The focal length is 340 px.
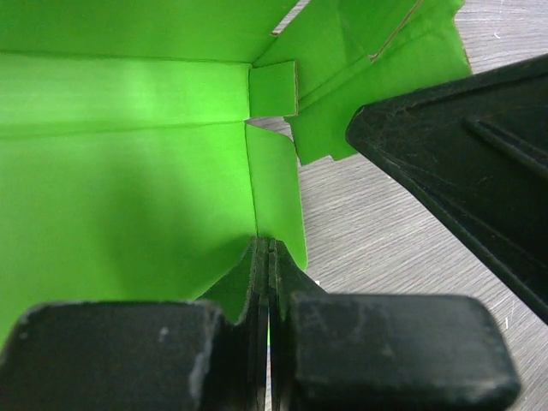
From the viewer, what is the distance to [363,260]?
0.192m

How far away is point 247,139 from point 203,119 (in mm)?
21

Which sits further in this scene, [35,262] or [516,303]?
[516,303]

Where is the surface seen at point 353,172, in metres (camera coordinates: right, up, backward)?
(0.045, 0.020, -0.192)

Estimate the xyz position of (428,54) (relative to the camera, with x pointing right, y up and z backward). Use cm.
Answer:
(4.2, 4.2, -9.1)

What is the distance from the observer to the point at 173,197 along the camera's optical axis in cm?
13.2

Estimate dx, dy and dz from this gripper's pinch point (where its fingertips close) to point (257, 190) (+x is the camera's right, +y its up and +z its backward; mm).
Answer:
(-4, 26, 0)

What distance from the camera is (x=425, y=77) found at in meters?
0.094

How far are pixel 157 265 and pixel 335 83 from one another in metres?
0.093

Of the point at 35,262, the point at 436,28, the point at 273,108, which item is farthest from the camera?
the point at 273,108

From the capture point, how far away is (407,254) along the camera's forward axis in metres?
0.209

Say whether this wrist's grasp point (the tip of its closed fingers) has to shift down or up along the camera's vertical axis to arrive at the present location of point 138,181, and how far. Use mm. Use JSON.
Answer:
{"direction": "up", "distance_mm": 28}

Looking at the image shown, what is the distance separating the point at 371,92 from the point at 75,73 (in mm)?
100

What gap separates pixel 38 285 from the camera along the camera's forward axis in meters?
0.109

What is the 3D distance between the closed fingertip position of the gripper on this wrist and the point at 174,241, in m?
0.040

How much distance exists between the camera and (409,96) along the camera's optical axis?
92mm

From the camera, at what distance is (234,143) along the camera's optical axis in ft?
0.477

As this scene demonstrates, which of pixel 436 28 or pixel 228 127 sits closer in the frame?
pixel 436 28

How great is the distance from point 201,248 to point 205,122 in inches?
2.05

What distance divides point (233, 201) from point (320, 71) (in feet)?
0.207

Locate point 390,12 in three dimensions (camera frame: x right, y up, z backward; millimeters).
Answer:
(32, 53, -91)

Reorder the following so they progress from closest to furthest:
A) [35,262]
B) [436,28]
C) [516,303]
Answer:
[436,28] → [35,262] → [516,303]

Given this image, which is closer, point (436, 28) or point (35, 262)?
point (436, 28)

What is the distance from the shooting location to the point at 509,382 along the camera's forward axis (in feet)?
0.096

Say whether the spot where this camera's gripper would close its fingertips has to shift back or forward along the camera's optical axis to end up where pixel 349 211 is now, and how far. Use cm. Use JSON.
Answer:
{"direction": "forward", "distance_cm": 4.0}

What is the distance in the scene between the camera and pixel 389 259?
20.1cm
